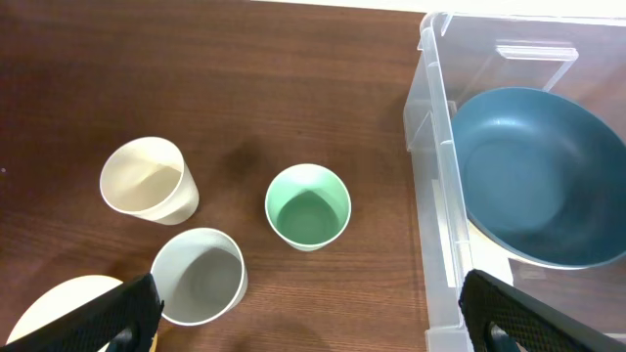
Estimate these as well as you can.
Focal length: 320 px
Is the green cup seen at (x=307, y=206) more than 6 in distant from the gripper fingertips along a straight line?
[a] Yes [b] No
[a] Yes

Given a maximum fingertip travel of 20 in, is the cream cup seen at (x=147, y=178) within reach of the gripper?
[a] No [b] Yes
[b] Yes

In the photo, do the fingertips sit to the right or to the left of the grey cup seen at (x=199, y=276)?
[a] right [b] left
[a] right

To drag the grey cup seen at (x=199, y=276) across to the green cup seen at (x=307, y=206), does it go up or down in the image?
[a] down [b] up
[b] up

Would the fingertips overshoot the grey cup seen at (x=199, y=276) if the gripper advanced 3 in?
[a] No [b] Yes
[a] No

